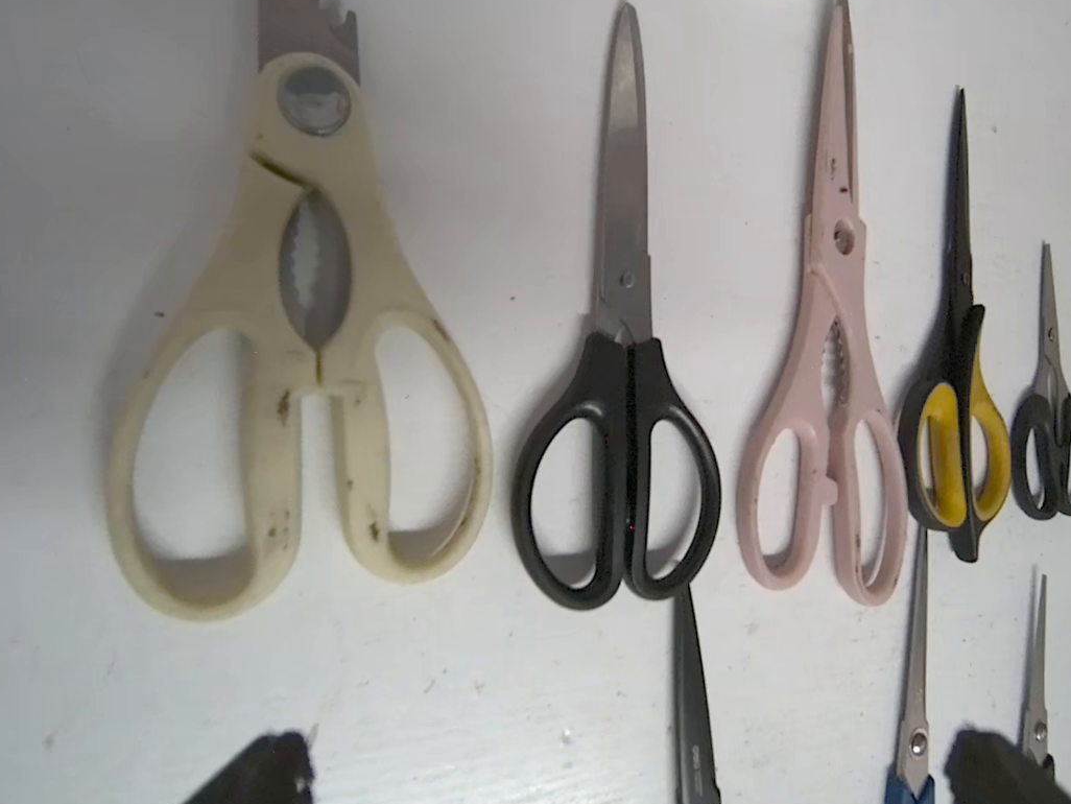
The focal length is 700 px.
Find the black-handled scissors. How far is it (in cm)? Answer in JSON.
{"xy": [1050, 422], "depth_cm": 31.5}
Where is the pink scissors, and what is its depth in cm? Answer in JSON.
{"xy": [834, 235], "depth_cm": 25.7}
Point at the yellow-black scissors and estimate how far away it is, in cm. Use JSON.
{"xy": [952, 500], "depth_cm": 27.4}
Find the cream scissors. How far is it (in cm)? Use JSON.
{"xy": [312, 144], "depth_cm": 16.5}
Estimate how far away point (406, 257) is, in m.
0.185
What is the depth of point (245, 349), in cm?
16.6
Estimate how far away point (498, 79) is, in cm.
20.0
